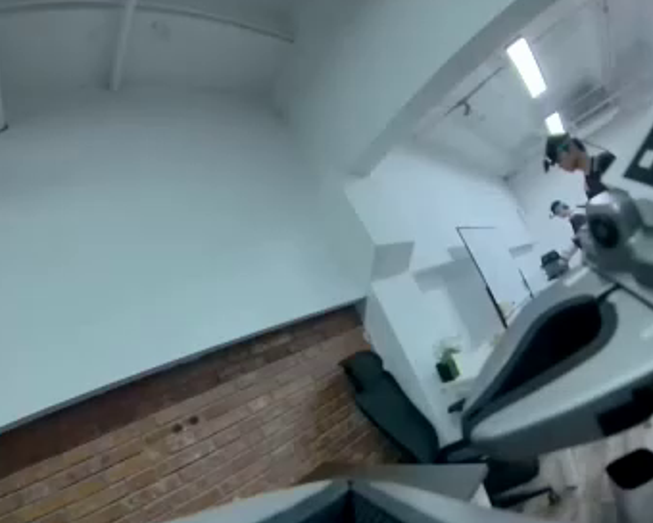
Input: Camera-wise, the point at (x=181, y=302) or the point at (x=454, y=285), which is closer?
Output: The point at (x=181, y=302)
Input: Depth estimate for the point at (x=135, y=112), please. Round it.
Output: About 146 cm
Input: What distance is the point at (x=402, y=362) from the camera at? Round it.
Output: About 149 cm
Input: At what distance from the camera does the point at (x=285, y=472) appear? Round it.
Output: About 100 cm
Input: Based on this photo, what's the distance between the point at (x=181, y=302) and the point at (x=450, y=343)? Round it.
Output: About 131 cm
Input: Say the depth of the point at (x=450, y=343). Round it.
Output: About 143 cm
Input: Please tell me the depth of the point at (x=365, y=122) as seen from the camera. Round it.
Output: About 160 cm
